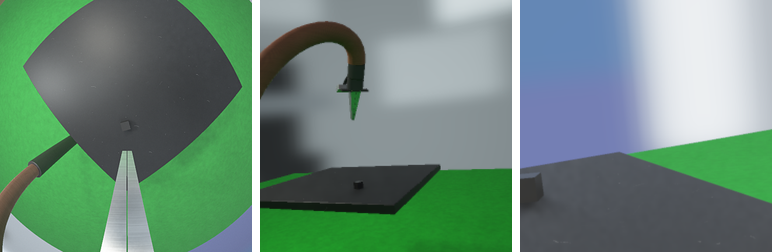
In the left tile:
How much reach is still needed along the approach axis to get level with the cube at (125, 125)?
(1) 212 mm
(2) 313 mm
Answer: (1)
